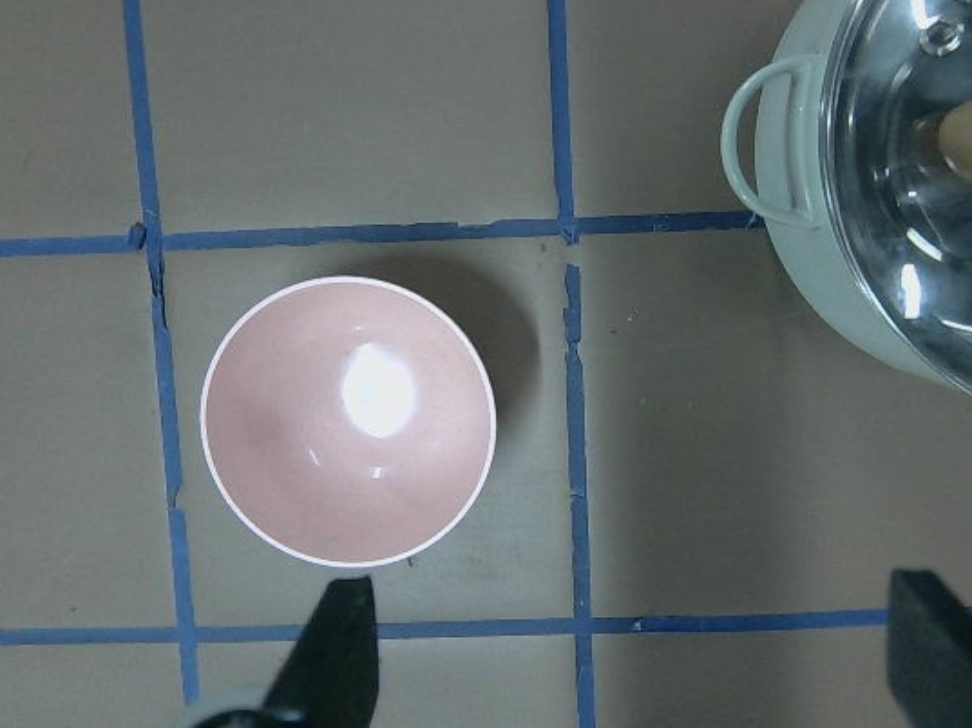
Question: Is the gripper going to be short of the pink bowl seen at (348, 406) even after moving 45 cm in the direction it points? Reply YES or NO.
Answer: NO

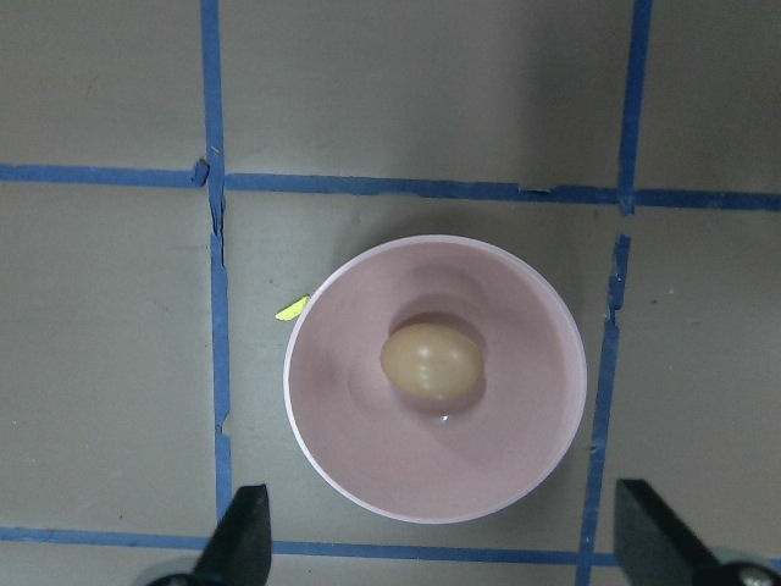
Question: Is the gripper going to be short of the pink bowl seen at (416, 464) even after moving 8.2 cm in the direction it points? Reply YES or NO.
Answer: YES

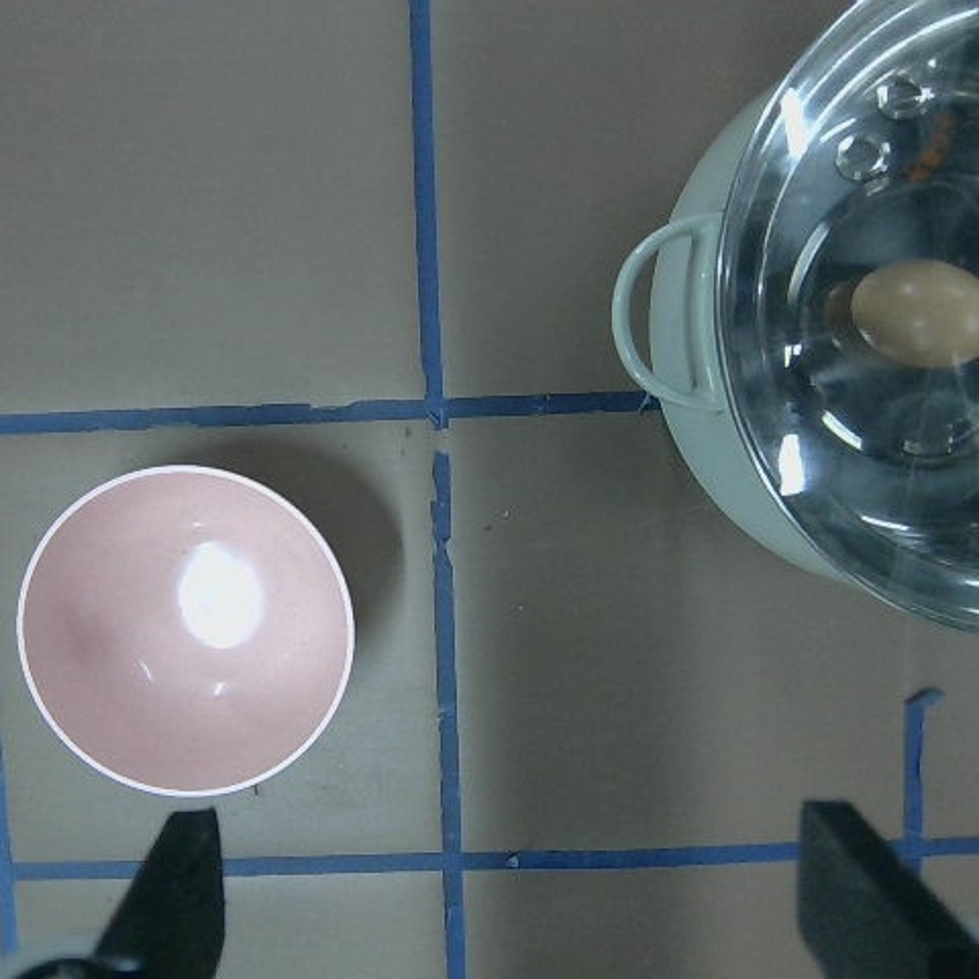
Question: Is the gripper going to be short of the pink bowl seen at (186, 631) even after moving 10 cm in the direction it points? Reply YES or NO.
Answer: YES

